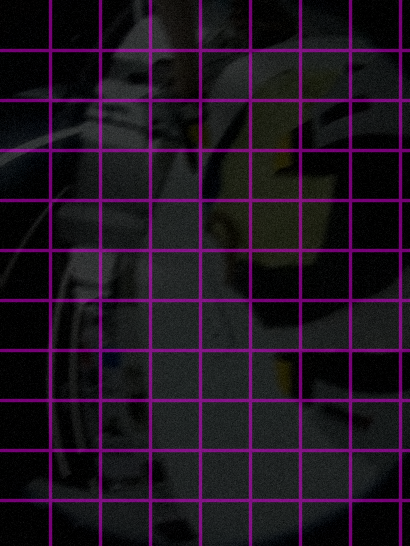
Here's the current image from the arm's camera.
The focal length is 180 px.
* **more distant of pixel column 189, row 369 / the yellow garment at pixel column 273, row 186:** Pixel column 189, row 369
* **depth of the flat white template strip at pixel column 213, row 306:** 28.3 centimeters
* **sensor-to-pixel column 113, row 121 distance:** 59.2 centimeters
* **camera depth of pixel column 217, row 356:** 25.0 centimeters
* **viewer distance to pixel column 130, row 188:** 401.1 centimeters
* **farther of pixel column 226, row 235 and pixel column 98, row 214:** Pixel column 98, row 214
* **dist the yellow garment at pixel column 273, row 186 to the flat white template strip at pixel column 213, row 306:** 19.7 centimeters
